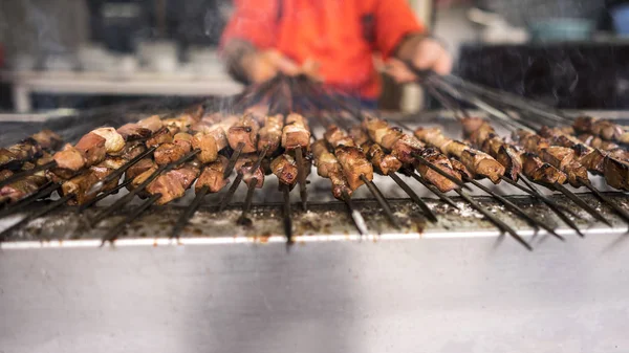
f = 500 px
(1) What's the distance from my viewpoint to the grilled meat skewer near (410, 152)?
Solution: approximately 54.6 centimetres
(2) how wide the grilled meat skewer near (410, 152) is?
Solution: approximately 2.7 centimetres
